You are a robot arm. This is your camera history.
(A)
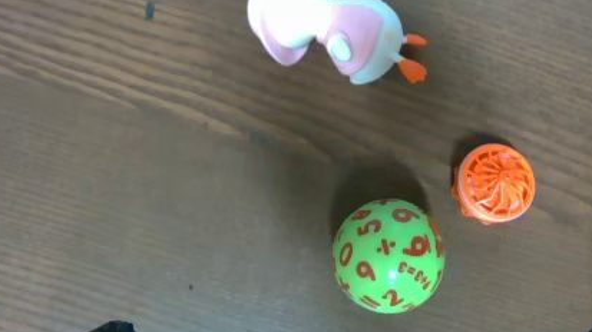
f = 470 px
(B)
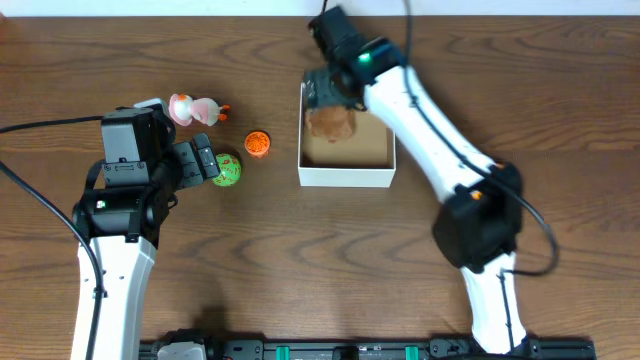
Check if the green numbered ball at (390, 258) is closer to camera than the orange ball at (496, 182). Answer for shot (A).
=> yes
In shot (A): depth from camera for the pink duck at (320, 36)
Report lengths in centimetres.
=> approx. 30.2cm
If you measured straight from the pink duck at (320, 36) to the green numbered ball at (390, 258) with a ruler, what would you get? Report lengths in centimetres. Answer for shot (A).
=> approx. 15.0cm
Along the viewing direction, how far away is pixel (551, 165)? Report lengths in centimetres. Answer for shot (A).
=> approx. 31.8cm
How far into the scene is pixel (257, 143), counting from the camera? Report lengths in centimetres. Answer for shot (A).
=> approx. 32.3cm
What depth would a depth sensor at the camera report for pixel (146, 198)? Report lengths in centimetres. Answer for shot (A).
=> approx. 31.5cm
